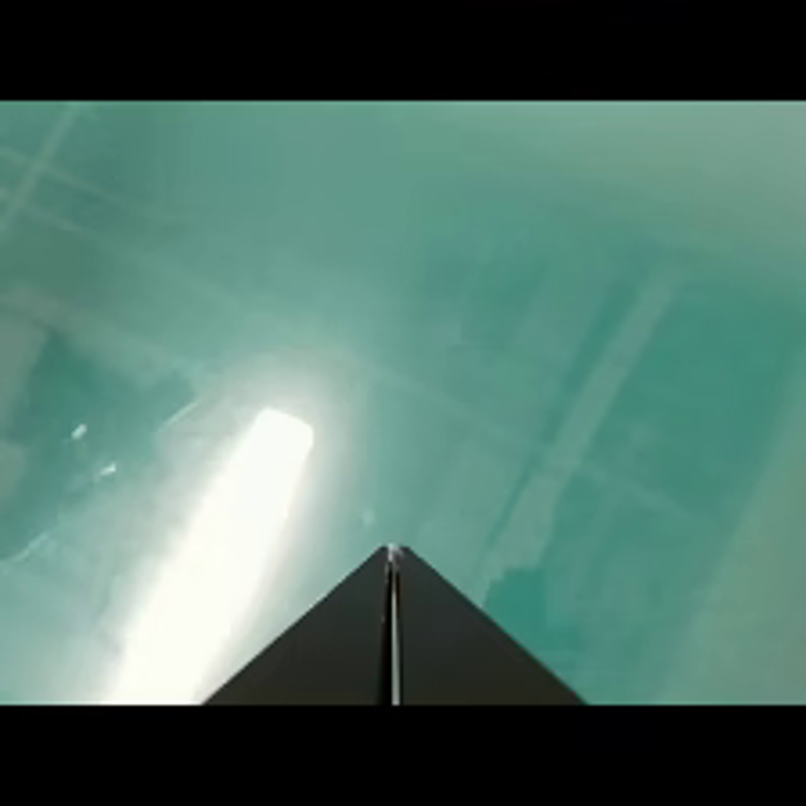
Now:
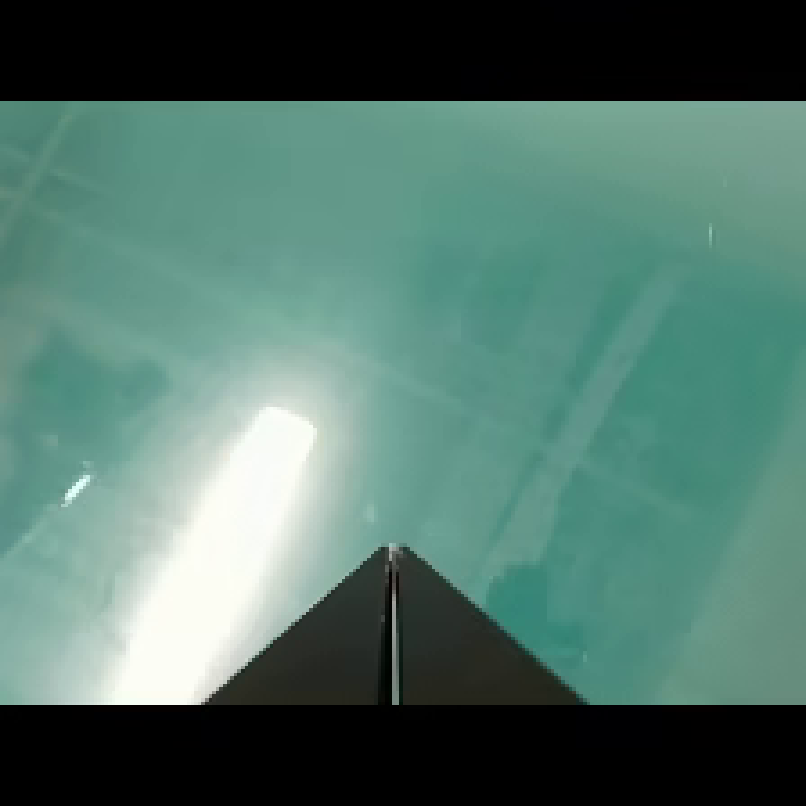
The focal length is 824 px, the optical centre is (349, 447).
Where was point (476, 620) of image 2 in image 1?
on the gripper
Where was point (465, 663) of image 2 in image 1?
on the gripper
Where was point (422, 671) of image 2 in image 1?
on the gripper
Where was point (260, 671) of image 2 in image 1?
on the gripper
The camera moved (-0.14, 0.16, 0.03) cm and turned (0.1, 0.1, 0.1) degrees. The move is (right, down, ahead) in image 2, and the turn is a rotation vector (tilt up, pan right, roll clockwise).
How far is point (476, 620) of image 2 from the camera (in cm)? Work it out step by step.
Same point in image 1: it moves with the camera, so can't triangulate
Depth ~ 13.3 cm
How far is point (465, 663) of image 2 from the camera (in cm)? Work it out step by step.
Same point in image 1: it moves with the camera, so can't triangulate
Depth ~ 11.7 cm
